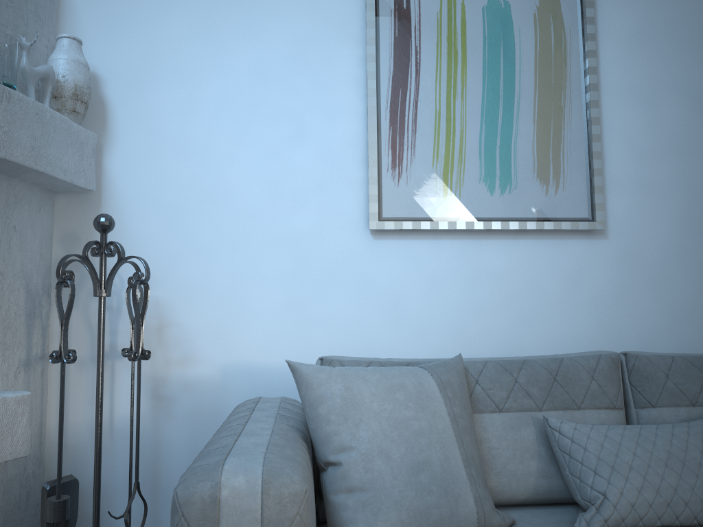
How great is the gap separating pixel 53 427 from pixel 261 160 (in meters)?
1.28

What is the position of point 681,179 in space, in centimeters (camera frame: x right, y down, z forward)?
(139, -35, 257)

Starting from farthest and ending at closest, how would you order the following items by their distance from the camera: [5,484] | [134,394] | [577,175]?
[577,175] → [134,394] → [5,484]

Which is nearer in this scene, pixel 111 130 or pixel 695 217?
pixel 111 130

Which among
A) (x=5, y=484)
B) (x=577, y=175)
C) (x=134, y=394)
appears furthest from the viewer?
(x=577, y=175)

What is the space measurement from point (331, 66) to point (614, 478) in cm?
182

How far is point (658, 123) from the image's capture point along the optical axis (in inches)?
102

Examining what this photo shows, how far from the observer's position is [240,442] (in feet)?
4.25

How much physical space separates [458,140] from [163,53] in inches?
48.6

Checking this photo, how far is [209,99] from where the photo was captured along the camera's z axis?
8.01 ft

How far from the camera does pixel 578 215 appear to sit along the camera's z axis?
2480 millimetres

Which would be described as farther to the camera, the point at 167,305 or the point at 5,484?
the point at 167,305

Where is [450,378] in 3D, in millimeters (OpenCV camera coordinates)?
(264, 306, 1620)

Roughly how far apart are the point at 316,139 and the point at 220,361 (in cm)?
96

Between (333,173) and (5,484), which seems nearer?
(5,484)

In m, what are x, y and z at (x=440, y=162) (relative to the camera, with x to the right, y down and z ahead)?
(0.36, -0.41, 2.46)

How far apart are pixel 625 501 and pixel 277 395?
1.29 m

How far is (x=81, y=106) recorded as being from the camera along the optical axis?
224 cm

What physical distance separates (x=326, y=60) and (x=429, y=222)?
2.59 ft

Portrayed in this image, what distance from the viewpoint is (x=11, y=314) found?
2048mm

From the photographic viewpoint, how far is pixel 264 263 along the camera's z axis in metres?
2.40

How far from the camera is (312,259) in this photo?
2411 mm

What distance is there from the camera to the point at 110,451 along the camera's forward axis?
229 cm
